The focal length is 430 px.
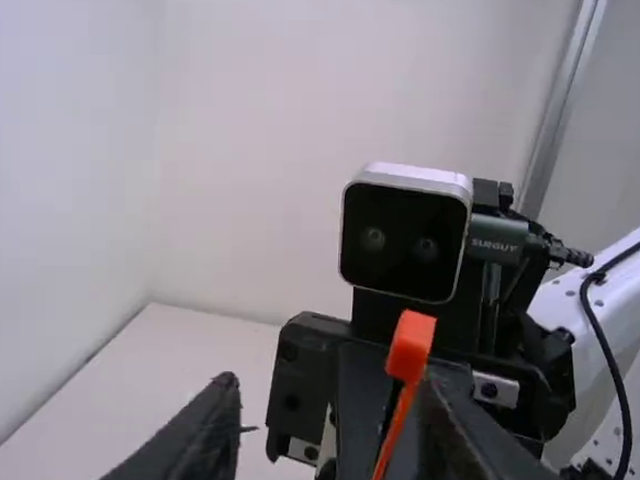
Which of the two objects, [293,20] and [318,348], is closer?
[318,348]

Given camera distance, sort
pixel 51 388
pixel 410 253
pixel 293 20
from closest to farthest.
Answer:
pixel 410 253 < pixel 51 388 < pixel 293 20

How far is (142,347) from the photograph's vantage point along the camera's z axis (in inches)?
33.40

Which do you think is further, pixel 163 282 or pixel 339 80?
pixel 163 282

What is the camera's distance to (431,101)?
2.910 feet

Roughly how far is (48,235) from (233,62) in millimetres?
489

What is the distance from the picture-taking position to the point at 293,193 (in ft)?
3.106

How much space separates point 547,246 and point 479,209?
12.5cm

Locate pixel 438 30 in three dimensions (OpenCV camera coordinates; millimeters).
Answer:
(240, -424, 851)

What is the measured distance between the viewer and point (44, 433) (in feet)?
2.007

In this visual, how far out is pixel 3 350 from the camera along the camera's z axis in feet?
1.894

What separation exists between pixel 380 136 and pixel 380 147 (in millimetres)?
23

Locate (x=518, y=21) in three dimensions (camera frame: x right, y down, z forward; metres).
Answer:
(0.402, -0.442, 0.846)

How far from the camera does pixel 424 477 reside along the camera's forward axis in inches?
3.43

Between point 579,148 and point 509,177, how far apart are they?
6.55 inches

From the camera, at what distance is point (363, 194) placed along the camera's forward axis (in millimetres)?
145

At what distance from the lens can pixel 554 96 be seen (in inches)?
34.32

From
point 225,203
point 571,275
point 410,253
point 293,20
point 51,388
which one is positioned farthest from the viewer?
point 225,203

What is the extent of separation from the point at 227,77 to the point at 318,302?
0.534 metres

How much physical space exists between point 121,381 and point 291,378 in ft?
2.260

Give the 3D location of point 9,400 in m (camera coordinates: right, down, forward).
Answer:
(-0.434, 0.224, 0.604)

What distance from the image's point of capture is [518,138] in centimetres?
90.3
